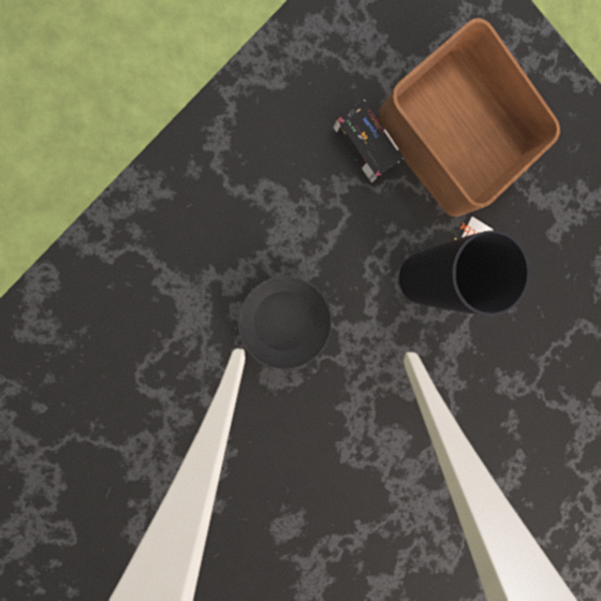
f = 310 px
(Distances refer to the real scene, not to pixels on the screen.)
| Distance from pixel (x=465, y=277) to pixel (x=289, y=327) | 0.23 meters |
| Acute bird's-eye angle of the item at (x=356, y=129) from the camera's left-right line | 52° |
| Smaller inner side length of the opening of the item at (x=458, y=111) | 0.15 meters |
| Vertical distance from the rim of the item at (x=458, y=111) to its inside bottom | 0.04 meters |
